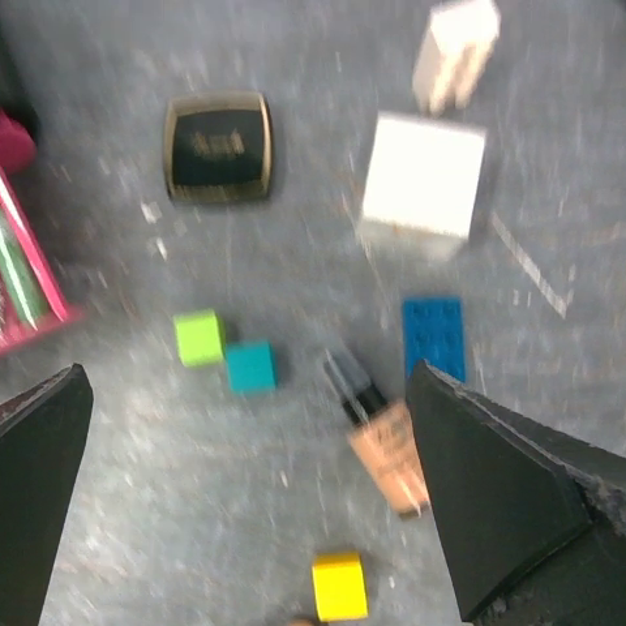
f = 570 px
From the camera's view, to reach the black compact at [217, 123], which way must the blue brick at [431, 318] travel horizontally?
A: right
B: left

B

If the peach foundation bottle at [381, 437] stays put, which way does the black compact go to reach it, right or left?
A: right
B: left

A

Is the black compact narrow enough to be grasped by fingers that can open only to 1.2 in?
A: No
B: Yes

A

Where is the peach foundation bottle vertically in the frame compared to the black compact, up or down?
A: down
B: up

A

